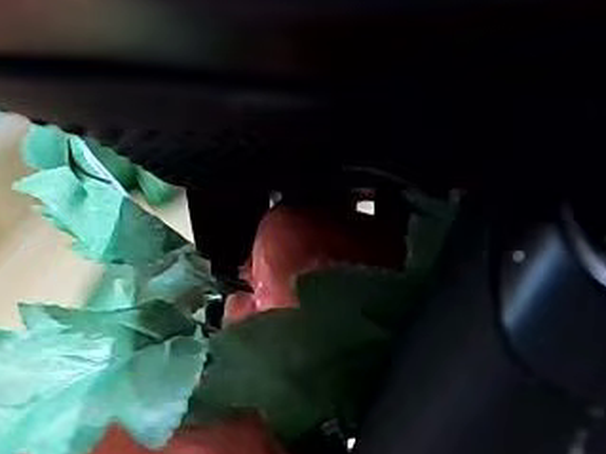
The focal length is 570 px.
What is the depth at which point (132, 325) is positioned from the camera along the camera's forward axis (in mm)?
92

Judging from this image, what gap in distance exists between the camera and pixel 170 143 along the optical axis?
0.067 metres

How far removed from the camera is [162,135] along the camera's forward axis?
0.065 metres

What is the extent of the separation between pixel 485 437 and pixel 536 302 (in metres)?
0.016

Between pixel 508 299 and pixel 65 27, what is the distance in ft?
0.148

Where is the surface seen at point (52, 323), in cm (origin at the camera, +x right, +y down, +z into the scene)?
(-4.0, 1.6, 9.7)

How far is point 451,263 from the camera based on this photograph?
61 millimetres

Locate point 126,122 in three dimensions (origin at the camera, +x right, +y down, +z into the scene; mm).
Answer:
(-18, -10, 64)

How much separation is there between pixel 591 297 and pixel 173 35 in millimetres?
41

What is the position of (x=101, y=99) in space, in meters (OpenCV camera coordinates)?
(-0.019, -0.012, 0.062)

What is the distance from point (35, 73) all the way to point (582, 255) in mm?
53

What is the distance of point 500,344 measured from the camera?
5.1 cm

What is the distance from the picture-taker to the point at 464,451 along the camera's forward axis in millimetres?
56

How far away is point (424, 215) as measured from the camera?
7.2 cm

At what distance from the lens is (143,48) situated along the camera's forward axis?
5.6 cm

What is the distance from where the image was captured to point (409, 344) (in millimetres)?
65
